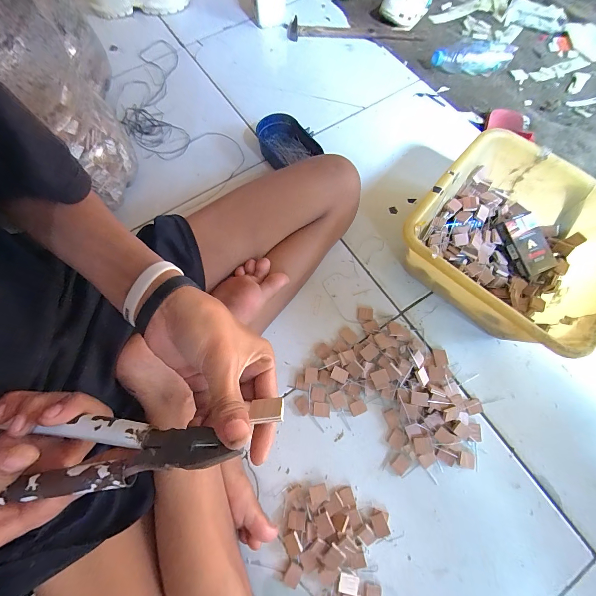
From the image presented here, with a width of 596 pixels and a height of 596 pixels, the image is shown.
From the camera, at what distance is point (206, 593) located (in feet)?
0.93

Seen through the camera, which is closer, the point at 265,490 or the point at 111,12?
the point at 265,490

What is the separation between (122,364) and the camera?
320mm

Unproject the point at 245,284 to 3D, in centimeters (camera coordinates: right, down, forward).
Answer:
(-7.2, -1.8, 39.5)

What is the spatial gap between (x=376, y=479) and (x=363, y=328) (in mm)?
215

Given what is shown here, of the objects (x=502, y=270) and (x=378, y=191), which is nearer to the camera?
(x=502, y=270)

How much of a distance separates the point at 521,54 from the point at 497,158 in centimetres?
81.3

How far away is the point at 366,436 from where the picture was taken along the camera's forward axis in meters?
0.42

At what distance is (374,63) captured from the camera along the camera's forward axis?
26.82 inches

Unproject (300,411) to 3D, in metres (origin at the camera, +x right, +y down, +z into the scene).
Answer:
(0.004, 0.170, 0.431)

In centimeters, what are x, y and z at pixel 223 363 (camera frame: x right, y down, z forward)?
(-5.1, 4.5, 19.8)

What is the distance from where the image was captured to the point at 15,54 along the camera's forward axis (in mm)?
305

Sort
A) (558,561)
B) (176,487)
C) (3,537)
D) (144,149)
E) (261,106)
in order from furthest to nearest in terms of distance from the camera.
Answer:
(261,106) → (144,149) → (558,561) → (176,487) → (3,537)

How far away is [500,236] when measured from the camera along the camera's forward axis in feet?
1.52

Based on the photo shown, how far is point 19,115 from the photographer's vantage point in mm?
220

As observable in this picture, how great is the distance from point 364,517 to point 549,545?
24.7 centimetres

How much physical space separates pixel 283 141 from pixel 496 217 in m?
0.41

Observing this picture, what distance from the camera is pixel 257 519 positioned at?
346 millimetres

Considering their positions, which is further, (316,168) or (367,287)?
(367,287)

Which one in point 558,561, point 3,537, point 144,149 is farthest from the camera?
point 144,149

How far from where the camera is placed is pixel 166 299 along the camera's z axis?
21.7 centimetres

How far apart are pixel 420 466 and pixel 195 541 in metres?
0.30

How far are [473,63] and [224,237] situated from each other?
0.91 m
